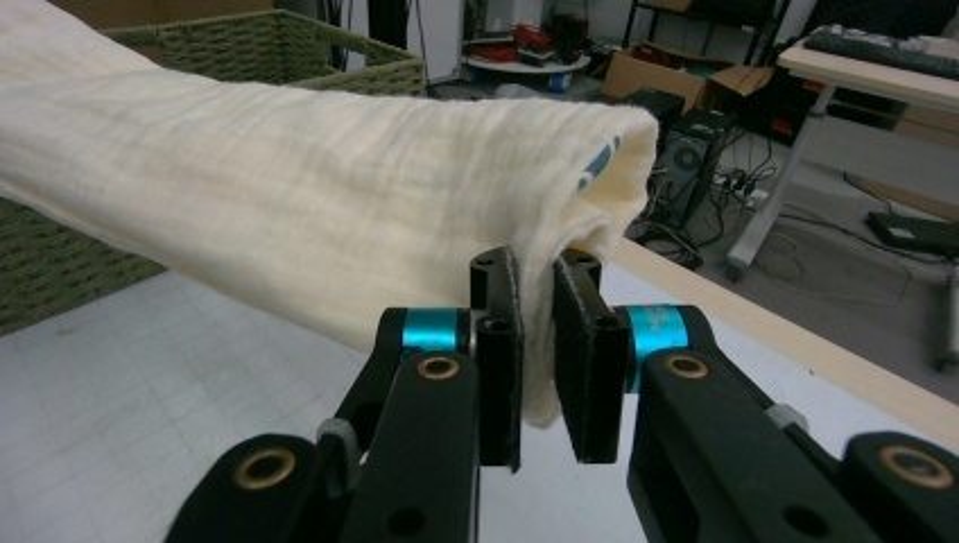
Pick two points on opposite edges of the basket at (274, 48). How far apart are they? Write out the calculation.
True span ≈ 31.9 cm
Edges: (107, 31), (422, 61)
Span in the image = √((422 - 107)² + (61 - 31)²) = 316 px
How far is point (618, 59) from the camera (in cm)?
246.0
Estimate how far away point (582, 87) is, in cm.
292.4
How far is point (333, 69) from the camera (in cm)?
58.1
